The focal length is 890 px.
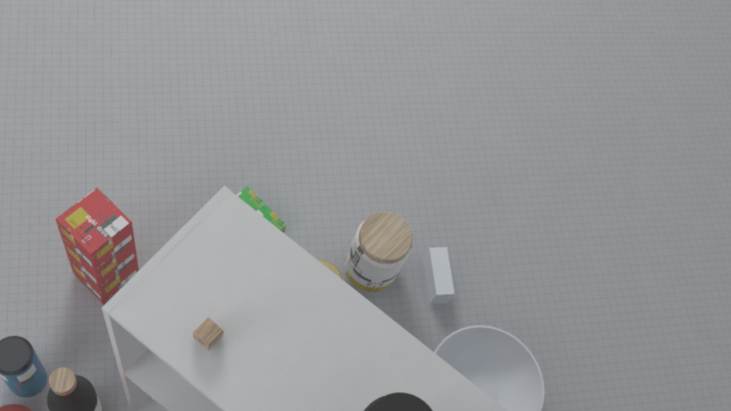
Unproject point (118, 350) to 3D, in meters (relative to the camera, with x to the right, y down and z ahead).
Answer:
(-0.272, 0.160, 0.980)

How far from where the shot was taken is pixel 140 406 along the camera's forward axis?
50.26 inches

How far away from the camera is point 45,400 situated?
127.1cm

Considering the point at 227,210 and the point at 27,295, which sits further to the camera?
the point at 27,295

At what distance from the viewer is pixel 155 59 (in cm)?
154.0

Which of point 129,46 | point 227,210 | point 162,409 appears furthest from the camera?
point 129,46

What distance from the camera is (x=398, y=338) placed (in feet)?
2.97

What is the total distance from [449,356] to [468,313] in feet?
0.30

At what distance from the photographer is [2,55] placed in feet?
4.89

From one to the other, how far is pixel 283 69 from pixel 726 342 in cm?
89.2

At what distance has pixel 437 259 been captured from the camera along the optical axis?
142.3cm

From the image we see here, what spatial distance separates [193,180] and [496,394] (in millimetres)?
594

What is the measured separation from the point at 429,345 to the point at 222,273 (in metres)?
0.58

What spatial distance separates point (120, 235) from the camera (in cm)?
119.2

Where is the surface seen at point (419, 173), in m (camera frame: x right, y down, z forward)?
(0.093, -0.055, 1.537)

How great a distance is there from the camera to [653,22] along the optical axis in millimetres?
1780

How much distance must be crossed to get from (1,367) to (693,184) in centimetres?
119.8

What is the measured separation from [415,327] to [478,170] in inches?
12.46

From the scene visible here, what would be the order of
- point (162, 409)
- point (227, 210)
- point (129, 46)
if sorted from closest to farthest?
1. point (227, 210)
2. point (162, 409)
3. point (129, 46)

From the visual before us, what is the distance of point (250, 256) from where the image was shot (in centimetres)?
91.5

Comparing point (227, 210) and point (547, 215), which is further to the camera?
point (547, 215)

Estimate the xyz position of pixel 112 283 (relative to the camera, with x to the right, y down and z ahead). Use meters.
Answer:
(-0.369, 0.115, 1.304)
